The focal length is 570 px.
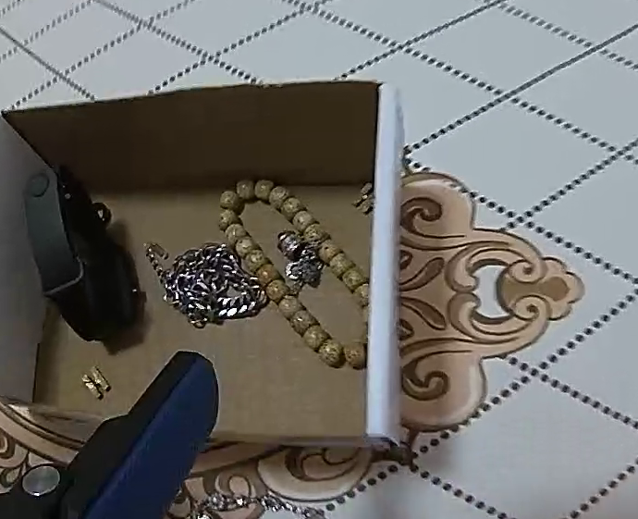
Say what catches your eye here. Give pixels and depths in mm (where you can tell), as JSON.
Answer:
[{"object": "table", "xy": [548, 121], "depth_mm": 250}, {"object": "tan bead bracelet", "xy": [290, 250]}, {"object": "silver chain", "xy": [210, 284]}, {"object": "black wristband", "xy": [72, 256], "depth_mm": 212}]

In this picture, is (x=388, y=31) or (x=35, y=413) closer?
(x=35, y=413)

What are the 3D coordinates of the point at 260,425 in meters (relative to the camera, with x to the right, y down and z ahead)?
(-0.026, 0.066, 0.224)

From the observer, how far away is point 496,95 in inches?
10.26

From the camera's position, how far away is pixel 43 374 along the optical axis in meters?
0.25

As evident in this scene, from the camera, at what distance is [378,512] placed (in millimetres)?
204

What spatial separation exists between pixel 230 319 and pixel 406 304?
0.07 meters

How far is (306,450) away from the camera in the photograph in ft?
0.72

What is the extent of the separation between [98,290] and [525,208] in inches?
7.29

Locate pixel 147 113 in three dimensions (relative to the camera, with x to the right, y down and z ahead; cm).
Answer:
(-7.0, -5.5, 21.6)

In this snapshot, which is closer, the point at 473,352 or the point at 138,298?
the point at 473,352

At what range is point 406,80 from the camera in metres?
0.27

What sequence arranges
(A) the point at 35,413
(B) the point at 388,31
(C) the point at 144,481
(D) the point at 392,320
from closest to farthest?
(C) the point at 144,481 < (D) the point at 392,320 < (A) the point at 35,413 < (B) the point at 388,31

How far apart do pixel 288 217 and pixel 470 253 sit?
8.0cm

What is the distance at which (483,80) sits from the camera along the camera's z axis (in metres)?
0.27

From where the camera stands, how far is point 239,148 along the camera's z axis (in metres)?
0.23

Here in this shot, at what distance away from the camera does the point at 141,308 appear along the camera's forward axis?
0.25 meters

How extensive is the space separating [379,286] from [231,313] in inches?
3.81
